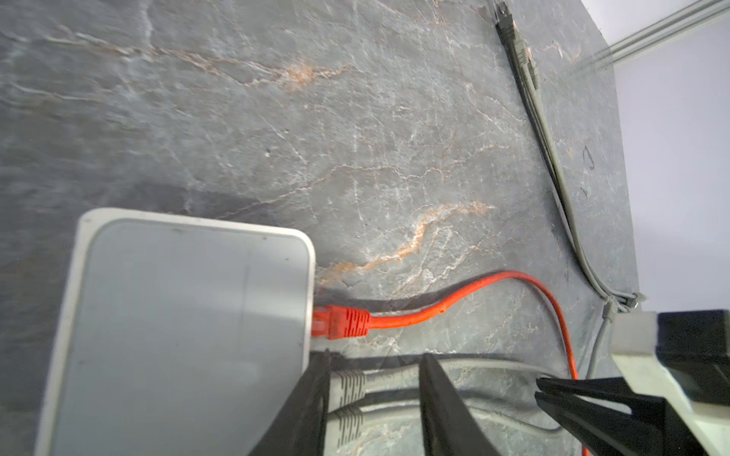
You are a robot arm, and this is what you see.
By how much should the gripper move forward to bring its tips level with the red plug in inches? 1.0 in
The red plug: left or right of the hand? Left
